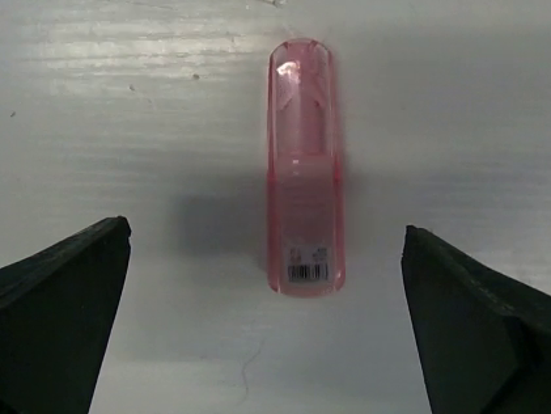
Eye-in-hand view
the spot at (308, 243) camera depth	17 cm
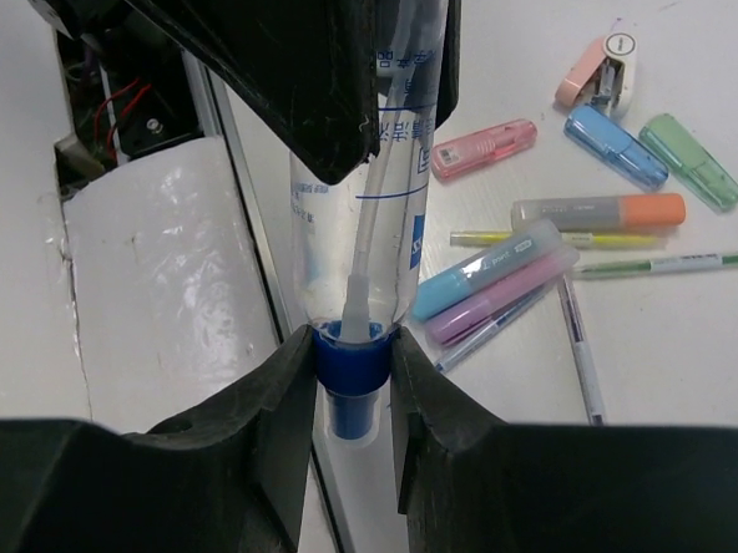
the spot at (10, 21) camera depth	47 cm
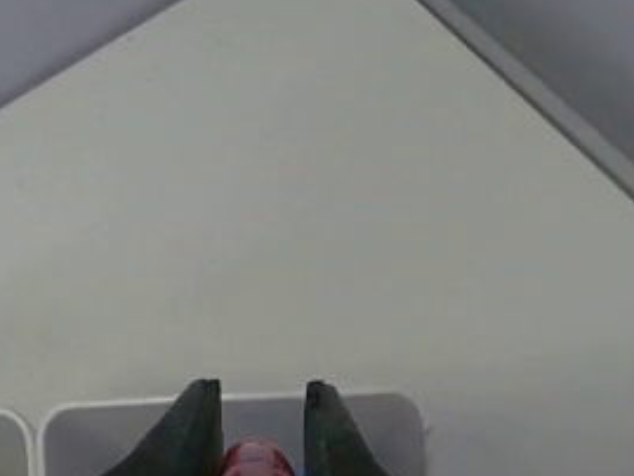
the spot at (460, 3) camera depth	51 cm
